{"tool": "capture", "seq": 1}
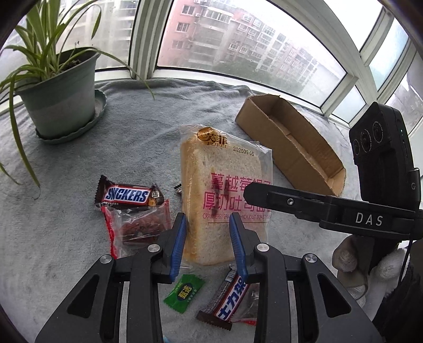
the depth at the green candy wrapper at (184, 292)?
131 millimetres
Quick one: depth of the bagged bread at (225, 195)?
117 millimetres
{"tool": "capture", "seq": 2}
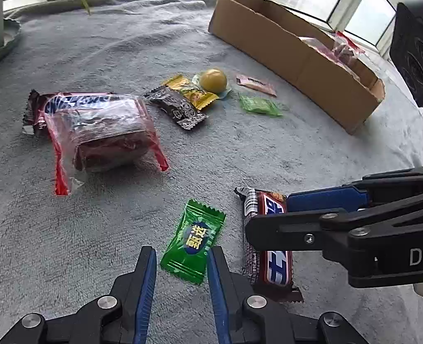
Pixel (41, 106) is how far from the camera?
142 millimetres
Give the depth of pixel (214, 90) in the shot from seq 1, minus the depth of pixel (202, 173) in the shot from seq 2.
204 millimetres
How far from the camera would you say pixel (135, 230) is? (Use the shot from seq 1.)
128 millimetres
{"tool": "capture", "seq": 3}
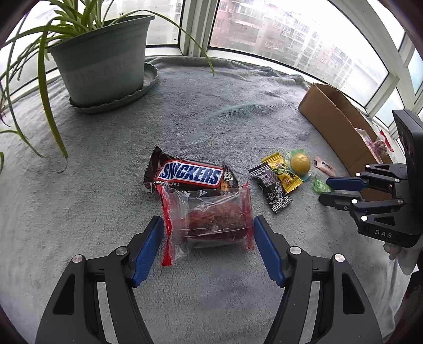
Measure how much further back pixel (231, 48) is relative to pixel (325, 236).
159 millimetres
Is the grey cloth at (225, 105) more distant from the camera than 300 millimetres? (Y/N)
N
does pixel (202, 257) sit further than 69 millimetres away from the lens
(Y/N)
Y
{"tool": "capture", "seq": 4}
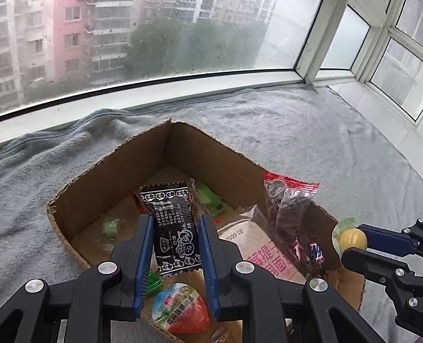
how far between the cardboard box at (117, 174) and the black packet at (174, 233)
120 millimetres
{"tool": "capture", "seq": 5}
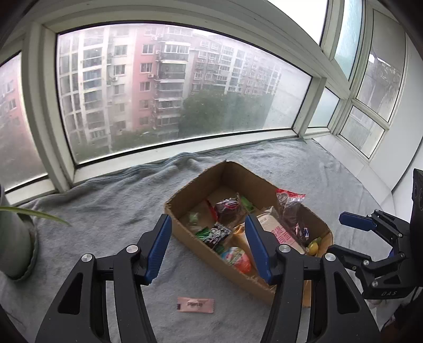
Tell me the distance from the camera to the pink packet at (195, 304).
160 millimetres
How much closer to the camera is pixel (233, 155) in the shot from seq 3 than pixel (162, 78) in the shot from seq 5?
101 millimetres
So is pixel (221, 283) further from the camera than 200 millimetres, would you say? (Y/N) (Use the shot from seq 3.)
N
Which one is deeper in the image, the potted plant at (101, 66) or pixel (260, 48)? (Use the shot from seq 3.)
pixel (260, 48)
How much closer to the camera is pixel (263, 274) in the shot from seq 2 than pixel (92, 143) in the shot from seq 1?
67 millimetres
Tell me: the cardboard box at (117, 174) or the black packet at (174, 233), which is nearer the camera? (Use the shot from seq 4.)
the black packet
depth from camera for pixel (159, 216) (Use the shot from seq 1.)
147 millimetres
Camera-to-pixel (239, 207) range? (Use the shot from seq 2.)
163 millimetres
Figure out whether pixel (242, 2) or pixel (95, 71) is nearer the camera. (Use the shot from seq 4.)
pixel (95, 71)
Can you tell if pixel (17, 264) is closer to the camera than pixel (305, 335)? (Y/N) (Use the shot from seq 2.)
N
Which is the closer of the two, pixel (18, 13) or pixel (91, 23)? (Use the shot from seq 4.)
pixel (18, 13)
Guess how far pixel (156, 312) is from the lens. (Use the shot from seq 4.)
161 millimetres
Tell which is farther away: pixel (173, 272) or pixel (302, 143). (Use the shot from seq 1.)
pixel (302, 143)
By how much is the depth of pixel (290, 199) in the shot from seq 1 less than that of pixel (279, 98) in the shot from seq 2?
172 millimetres
